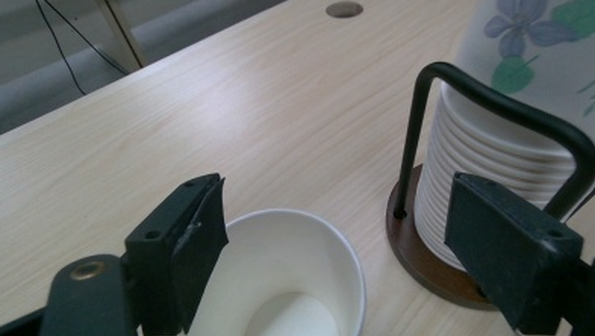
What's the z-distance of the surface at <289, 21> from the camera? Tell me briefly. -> Looks like 42.2 cm.
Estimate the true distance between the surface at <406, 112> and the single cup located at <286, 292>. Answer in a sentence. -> It comes to 18.8 cm.
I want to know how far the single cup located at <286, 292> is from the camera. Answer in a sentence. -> The camera is 19.8 cm from the single cup located at <286, 292>.
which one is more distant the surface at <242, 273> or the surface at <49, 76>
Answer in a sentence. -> The surface at <49, 76>, it's more distant.
